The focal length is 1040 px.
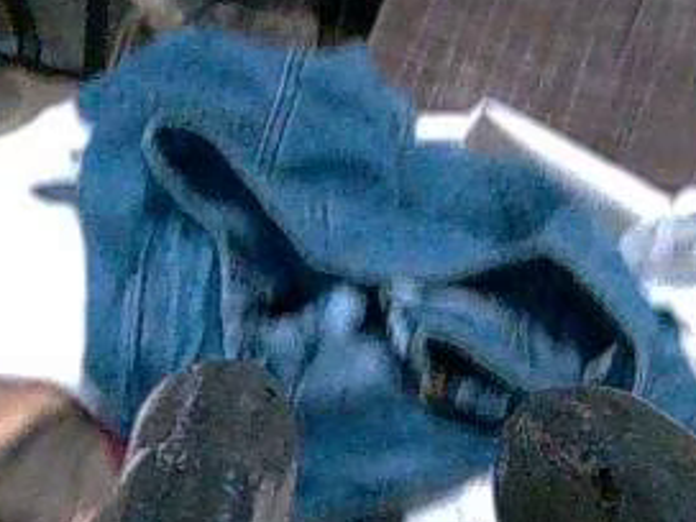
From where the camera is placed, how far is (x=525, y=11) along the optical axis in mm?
741

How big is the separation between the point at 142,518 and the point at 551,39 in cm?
70.3

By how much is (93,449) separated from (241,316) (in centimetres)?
7.3

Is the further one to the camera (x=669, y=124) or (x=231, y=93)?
(x=669, y=124)

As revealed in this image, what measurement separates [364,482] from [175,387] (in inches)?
8.94

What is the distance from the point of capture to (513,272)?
376 mm

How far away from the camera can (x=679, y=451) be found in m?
0.08

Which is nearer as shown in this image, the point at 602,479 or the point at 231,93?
the point at 602,479

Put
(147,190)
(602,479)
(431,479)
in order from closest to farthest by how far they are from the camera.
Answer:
(602,479)
(431,479)
(147,190)

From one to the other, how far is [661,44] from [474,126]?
21.6 centimetres

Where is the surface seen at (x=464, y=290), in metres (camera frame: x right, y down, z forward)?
(0.041, 0.011, 0.373)

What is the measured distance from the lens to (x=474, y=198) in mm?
511

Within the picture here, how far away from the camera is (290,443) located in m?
0.09

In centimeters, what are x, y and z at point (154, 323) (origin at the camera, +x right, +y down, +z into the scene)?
(-6.4, 2.1, 34.2)

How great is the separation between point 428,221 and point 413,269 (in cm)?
9.0

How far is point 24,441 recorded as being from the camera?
33.5 centimetres

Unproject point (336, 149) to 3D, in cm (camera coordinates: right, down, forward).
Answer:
(-0.6, -5.2, 49.5)

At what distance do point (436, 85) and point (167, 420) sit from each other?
689mm

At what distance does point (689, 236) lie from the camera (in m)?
0.50

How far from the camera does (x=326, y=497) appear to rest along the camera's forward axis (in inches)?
12.29

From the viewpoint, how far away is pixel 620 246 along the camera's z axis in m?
0.53

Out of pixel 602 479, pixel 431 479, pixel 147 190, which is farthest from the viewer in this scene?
pixel 147 190

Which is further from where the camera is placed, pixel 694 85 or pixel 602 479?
pixel 694 85
